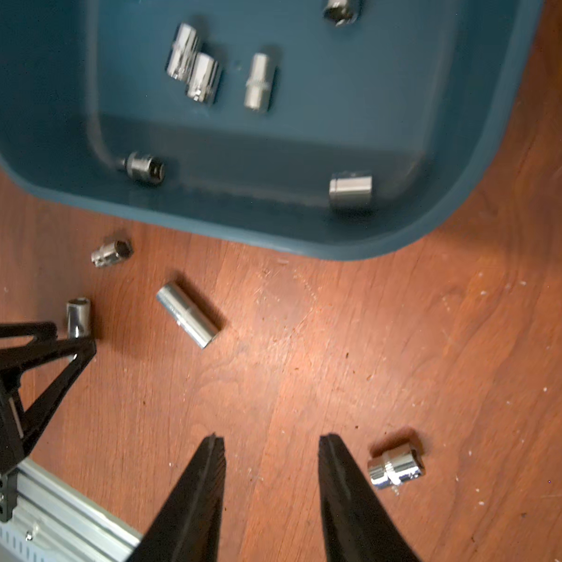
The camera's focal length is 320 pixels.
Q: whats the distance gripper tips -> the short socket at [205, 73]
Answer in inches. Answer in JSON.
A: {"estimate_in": 7.1}
